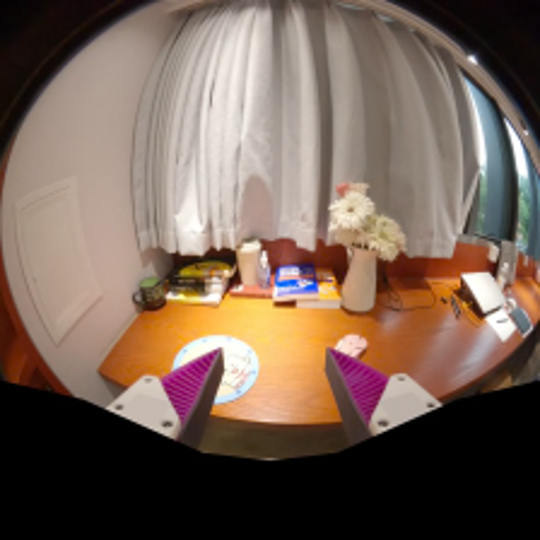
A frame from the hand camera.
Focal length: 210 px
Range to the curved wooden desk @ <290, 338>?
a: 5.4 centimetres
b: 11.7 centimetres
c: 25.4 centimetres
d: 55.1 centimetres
d: 55.1 centimetres
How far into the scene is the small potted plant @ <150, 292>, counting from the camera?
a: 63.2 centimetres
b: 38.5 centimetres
a: 63.2 centimetres
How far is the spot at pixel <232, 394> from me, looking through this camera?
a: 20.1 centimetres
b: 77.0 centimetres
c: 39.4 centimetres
c: 39.4 centimetres
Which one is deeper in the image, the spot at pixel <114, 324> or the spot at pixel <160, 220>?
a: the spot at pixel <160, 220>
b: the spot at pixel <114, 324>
a: the spot at pixel <160, 220>
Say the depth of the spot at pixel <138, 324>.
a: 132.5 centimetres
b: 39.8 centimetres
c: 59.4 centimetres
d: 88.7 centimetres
c: 59.4 centimetres
